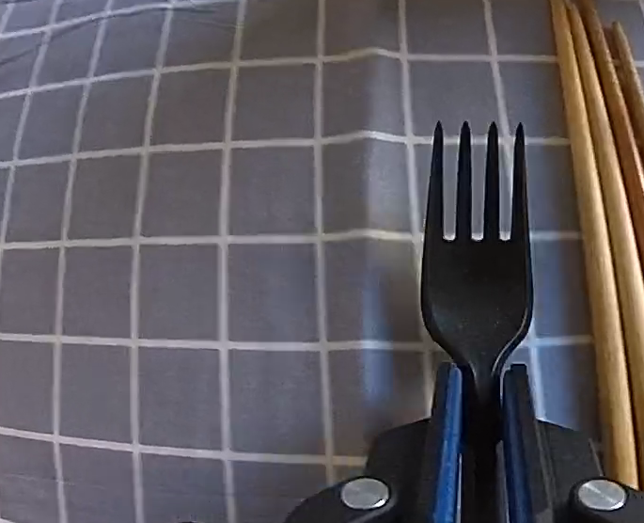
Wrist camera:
The camera's distance to pixel [182, 275] comes out to 6.0 inches.
The distance of pixel [609, 503] from pixel [209, 222] is about 4.7 inches.
Pixel [126, 226] is at a depth of 6.2 inches.
Of pixel [609, 503] and pixel [445, 264], the shallower in depth is pixel [609, 503].
The distance of pixel [182, 275] from pixel [24, 490] is about 3.2 inches.
